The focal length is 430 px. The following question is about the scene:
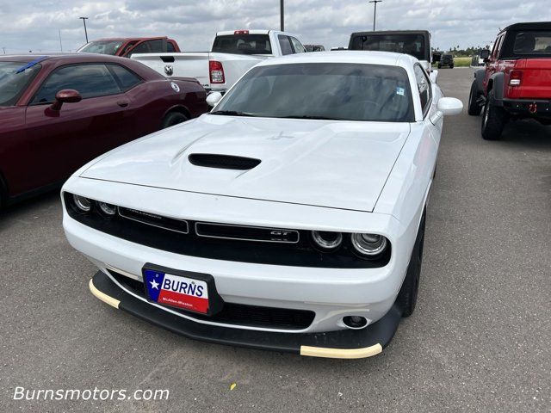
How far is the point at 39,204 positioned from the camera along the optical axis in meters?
4.39

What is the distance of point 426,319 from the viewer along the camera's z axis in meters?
2.43

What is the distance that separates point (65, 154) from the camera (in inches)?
163

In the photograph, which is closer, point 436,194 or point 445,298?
point 445,298

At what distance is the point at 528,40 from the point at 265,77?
599 cm

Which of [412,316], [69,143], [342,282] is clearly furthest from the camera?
[69,143]

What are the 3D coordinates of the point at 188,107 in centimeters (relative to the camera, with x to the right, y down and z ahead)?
(-116, -131, 564)

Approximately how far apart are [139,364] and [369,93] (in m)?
2.32

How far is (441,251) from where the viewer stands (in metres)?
3.25

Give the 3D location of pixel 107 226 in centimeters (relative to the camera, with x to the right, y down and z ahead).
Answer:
(-87, 11, 221)

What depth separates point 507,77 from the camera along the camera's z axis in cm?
606

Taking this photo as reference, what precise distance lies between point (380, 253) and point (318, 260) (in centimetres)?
26

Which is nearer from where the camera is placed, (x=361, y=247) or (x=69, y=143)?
(x=361, y=247)

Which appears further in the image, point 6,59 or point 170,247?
point 6,59

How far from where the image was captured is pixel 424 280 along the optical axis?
286cm

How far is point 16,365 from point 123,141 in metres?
3.06

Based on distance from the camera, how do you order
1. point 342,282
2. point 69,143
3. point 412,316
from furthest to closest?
1. point 69,143
2. point 412,316
3. point 342,282

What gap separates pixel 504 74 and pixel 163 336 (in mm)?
6142

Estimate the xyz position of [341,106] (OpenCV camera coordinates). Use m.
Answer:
(0.47, -0.71, 3.03)

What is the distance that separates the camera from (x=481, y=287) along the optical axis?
9.04 feet

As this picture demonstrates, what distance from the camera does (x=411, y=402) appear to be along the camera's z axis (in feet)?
6.13

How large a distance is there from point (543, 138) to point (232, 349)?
24.2 ft

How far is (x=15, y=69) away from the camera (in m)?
4.19
